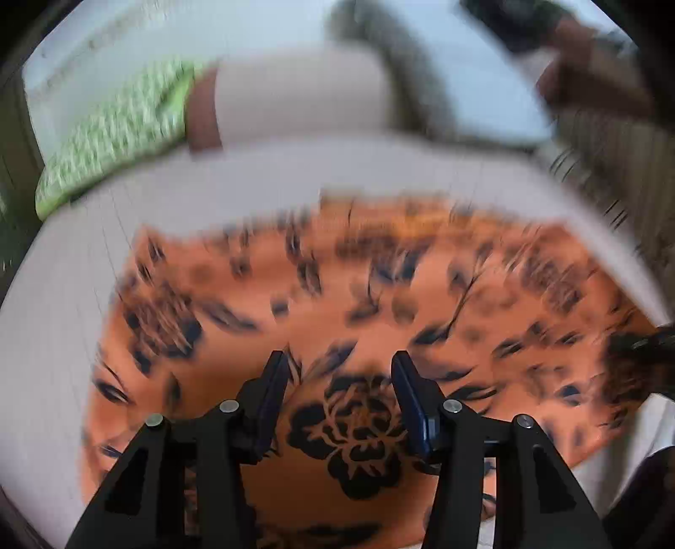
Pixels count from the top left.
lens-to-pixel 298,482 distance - 10.7 cm
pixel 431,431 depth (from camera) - 6.9 cm
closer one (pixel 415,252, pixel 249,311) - pixel 249,311
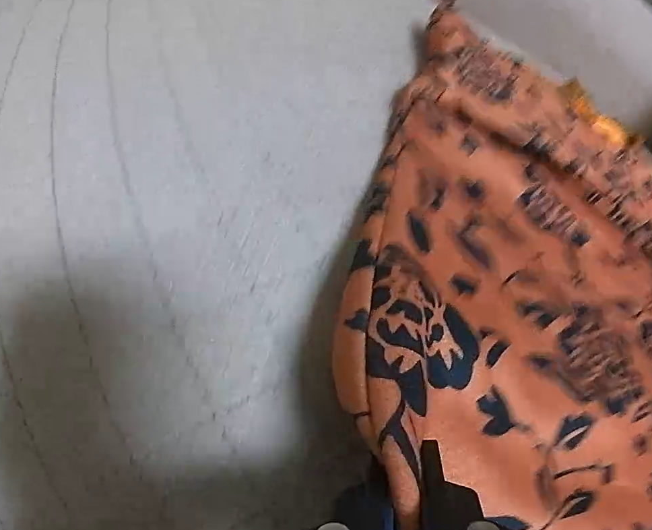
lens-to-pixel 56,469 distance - 10.7 cm
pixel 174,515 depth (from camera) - 11.2 cm
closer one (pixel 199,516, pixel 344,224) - pixel 199,516
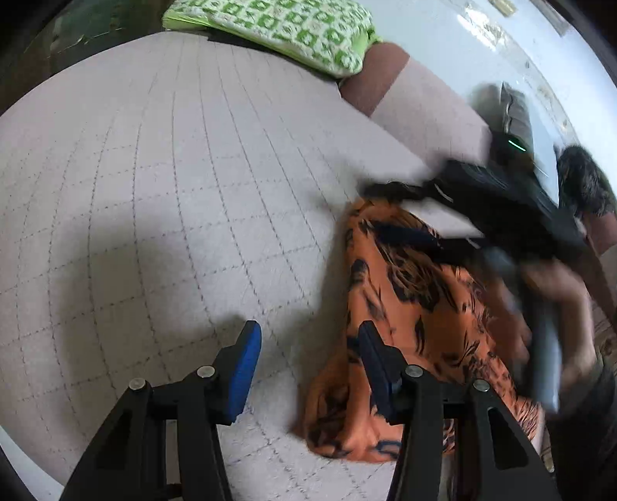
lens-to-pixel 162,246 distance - 13.5 cm
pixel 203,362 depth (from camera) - 11.4 cm
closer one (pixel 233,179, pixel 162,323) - pixel 162,323
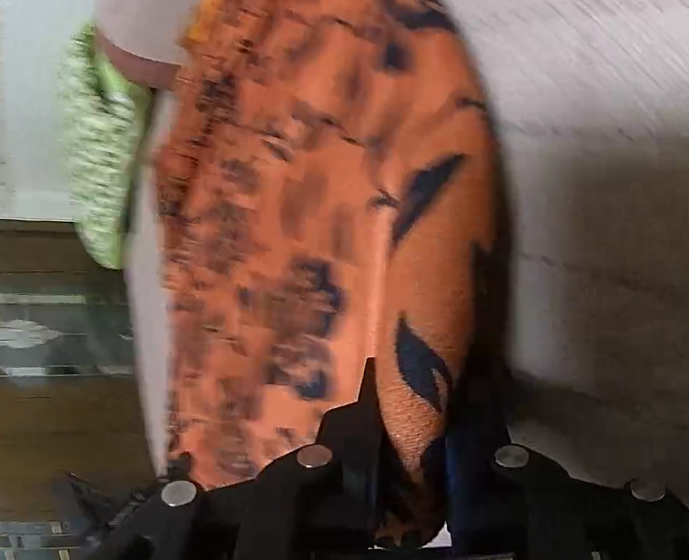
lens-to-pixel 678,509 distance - 5.3 cm
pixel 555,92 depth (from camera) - 8.7 cm
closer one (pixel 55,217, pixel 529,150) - pixel 529,150
